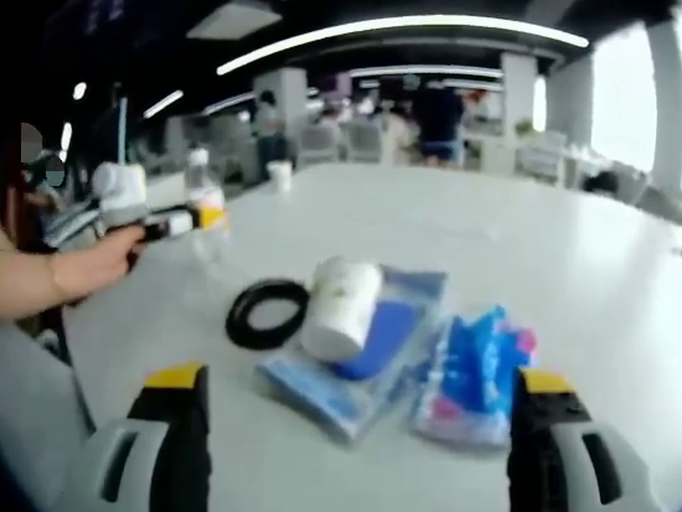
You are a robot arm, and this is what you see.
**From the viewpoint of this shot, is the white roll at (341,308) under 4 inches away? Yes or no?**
no

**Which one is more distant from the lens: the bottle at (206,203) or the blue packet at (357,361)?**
bottle

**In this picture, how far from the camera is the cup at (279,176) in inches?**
30.7

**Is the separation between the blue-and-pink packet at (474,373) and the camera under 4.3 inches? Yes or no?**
no

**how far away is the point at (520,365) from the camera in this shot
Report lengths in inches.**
7.4

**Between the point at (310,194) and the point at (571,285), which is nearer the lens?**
point at (571,285)

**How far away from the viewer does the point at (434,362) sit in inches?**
8.6

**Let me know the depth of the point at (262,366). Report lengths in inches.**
8.1

